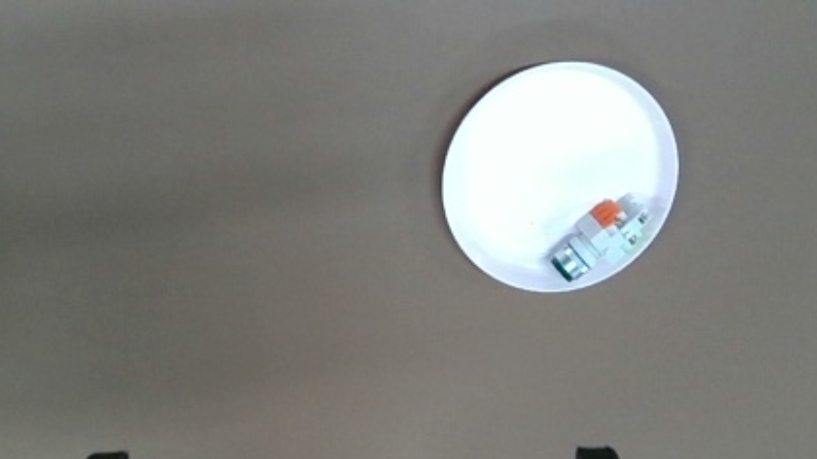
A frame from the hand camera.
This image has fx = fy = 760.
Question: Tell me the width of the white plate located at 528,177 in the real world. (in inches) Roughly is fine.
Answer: 7 in

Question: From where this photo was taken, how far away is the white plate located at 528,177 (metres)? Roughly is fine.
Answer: Estimated at 0.59 m.

